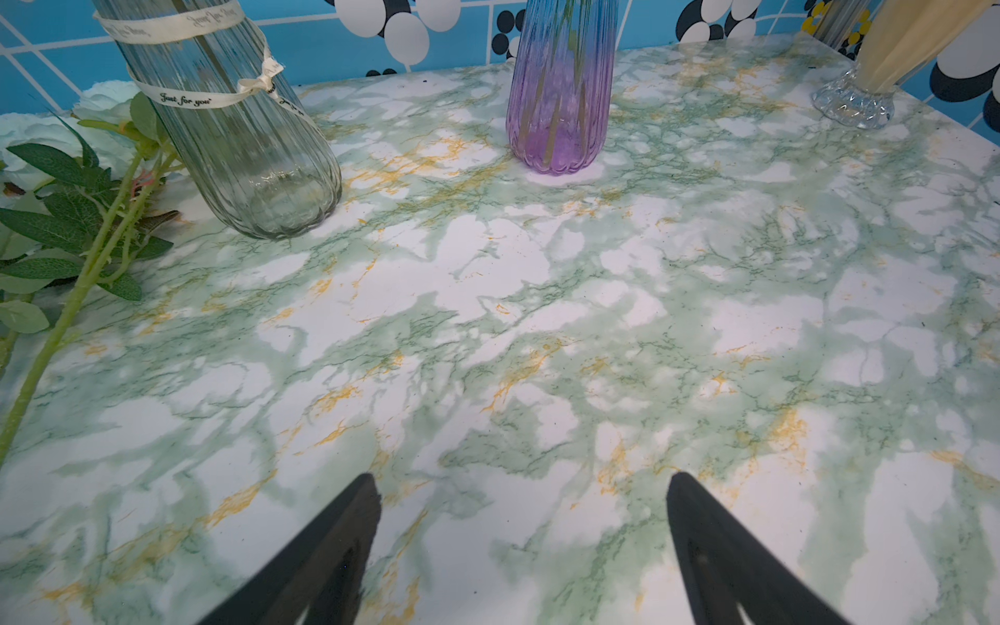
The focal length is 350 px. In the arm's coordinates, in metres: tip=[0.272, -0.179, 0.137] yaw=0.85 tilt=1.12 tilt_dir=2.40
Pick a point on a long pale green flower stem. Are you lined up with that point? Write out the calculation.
Long pale green flower stem: at (137, 202)
Going straight down, the gripper lands at: (504, 536)
Error right in the image ≈ -0.302 m
Error up in the image ≈ 0.206 m
Image right, in the arm's axes = (cos(yaw), sin(yaw)) = (cos(0.85), sin(0.85)) = (0.660, 0.751)
Image up, in the arm's axes = (-sin(yaw), cos(yaw)) = (-0.751, 0.660)
Move = error right × image right + error up × image up = -0.302 × (0.660, 0.751) + 0.206 × (-0.751, 0.660) = (-0.354, -0.091) m
Target = tip + move = (0.272, -0.179) + (-0.354, -0.091) = (-0.082, -0.270) m
Length of the move = √((-0.354)² + (-0.091)²) = 0.366 m
Lined up (within 0.02 m)? 0.366 ≥ 0.02, so no
